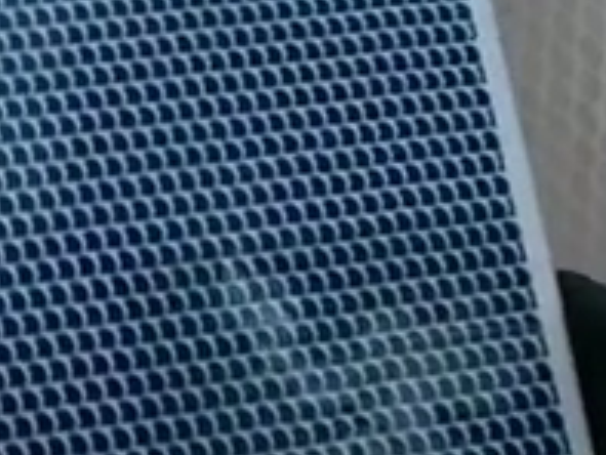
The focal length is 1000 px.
Work out how far the dark grid-patterned card at (198, 210) is from the camera's viewpoint.

It's 0.094 m away.

Q: distance between point (278, 198) and point (269, 345)?

They're about 0.014 m apart.

Find the distance between point (109, 50) and the camera.

About 0.093 m.

